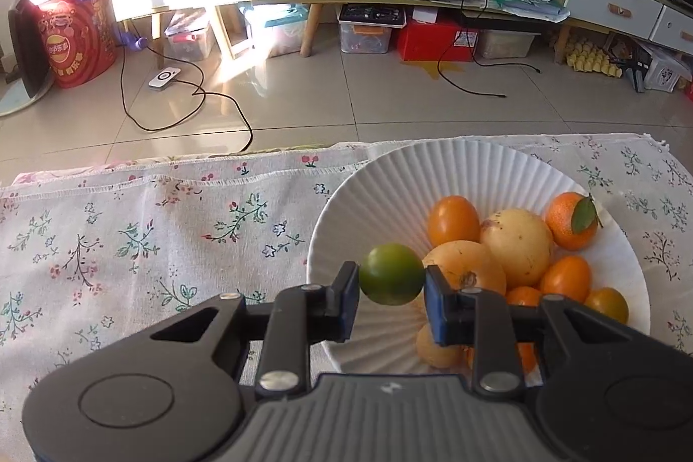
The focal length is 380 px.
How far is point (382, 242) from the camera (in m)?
0.220
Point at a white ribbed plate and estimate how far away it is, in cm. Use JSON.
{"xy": [352, 209], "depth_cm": 21.8}
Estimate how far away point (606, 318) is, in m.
0.080
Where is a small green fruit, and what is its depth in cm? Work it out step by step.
Position in the image: (393, 273)
Edges: (392, 243), (392, 305)
Size in pixels = 305 - 243 = 62 px
Real size ≈ 2.6 cm
Depth = focal length * real size / size in pixels = 380 * 2.6 / 62 = 15.9 cm
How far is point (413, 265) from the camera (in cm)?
15.2
